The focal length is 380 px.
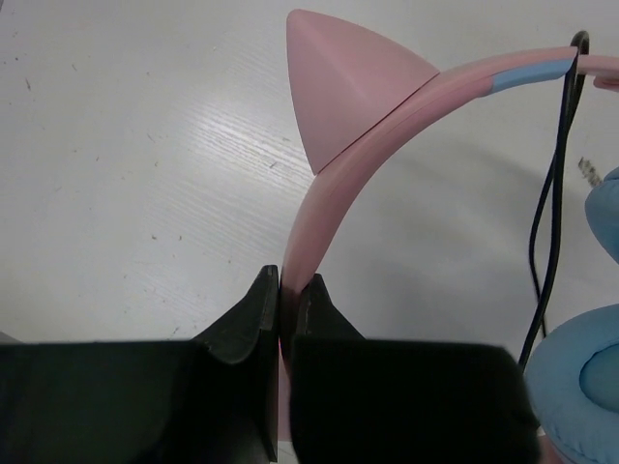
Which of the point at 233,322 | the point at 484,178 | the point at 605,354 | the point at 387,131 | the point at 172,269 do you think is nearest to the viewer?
the point at 233,322

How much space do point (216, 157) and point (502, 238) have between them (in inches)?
10.55

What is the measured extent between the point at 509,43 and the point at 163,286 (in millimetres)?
378

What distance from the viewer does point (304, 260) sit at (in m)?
0.124

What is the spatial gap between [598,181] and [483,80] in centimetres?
29.9

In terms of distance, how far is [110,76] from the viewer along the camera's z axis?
1.128 feet

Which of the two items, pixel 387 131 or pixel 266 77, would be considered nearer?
pixel 387 131

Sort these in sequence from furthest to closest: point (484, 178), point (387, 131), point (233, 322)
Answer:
point (484, 178), point (387, 131), point (233, 322)

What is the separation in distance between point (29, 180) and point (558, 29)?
0.494 m

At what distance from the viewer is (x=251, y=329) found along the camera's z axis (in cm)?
8.4

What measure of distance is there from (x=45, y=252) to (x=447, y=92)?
39.8 centimetres

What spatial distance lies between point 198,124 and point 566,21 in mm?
326

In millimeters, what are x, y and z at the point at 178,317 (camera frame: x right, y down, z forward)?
(-127, 79, 366)

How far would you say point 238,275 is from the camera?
0.357 meters

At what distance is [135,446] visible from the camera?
0.110 ft

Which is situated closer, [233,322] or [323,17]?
[233,322]

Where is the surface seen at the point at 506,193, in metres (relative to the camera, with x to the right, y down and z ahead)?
(0.173, -0.037, 0.333)

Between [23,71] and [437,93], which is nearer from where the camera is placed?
[437,93]

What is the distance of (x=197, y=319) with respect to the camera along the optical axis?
0.365m

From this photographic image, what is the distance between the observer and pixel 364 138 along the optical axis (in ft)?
0.376

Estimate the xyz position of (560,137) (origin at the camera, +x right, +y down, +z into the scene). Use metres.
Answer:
(0.216, -0.084, 0.323)

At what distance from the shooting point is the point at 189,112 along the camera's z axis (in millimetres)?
343

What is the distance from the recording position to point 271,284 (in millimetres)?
115
